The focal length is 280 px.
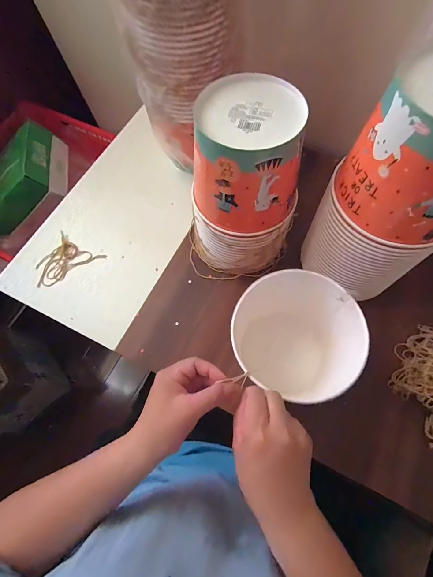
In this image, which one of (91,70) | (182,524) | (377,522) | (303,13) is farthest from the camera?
(91,70)

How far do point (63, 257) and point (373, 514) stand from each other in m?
0.662

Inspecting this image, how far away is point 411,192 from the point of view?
277mm

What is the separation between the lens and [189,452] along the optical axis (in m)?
0.432

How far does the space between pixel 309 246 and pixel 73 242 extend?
44.6 cm

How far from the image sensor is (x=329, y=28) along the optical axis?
0.536 m

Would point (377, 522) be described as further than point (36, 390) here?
No

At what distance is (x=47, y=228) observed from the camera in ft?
1.866

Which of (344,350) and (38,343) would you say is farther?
(38,343)

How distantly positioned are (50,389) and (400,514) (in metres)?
0.992

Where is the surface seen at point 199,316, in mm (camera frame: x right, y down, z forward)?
(-30, 50, 502)

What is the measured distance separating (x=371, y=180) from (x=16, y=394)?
106.6cm

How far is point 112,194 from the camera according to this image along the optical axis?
0.606m

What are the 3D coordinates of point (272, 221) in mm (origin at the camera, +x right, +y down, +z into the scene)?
(81, -95, 407)

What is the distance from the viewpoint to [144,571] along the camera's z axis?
0.218 metres

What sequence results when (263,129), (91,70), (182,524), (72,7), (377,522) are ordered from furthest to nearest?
(91,70) → (72,7) → (377,522) → (263,129) → (182,524)

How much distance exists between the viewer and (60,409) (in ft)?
3.402

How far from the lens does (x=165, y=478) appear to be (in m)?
0.382

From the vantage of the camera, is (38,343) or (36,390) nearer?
(36,390)

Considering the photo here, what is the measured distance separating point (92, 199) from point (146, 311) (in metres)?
0.282

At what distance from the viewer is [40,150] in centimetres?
75.0

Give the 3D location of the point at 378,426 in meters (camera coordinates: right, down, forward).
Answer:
(0.249, 0.212, 0.426)

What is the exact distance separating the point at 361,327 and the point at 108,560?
33.6 centimetres
